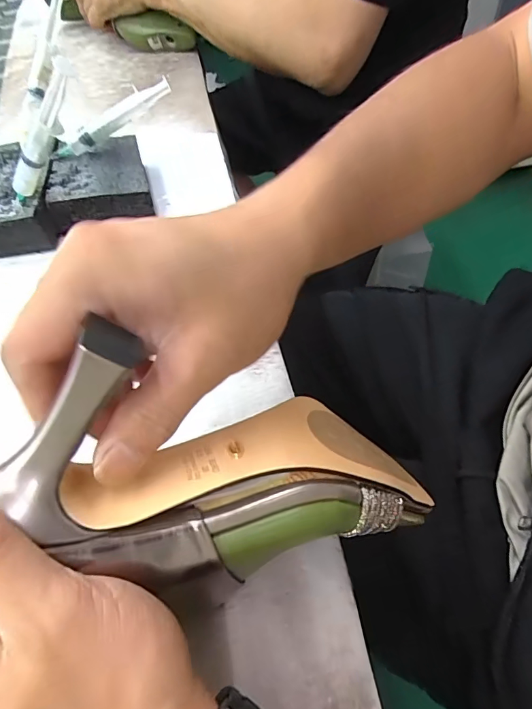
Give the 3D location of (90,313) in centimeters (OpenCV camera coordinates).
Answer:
(-6.4, -1.4, 16.8)

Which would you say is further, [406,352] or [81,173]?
[406,352]

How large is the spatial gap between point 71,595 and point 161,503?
44mm

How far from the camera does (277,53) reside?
545 mm

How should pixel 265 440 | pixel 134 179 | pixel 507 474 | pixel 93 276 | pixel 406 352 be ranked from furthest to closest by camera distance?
pixel 406 352 > pixel 134 179 > pixel 507 474 > pixel 265 440 > pixel 93 276

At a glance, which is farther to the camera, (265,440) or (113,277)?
(265,440)

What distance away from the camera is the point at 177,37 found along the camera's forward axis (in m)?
0.63

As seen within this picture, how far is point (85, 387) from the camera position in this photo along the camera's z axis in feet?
0.52

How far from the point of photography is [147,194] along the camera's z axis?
41.4cm

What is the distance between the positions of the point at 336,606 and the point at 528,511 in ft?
0.59

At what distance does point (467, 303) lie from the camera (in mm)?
501

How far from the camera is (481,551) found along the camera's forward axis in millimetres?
327

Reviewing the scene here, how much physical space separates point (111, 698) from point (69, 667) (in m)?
0.02

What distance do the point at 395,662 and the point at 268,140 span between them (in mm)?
995

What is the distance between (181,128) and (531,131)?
0.37m

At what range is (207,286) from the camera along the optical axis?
17.3 cm

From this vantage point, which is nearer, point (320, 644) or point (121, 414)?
point (121, 414)

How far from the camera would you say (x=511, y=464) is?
1.096 ft

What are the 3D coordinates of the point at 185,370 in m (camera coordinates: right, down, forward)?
(-0.031, 0.007, 0.174)

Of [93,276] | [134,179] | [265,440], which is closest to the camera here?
[93,276]

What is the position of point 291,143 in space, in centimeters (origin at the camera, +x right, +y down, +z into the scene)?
(6.0, -46.7, 104.3)

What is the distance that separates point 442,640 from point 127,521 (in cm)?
30.3

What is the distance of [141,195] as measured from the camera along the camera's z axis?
0.41 metres
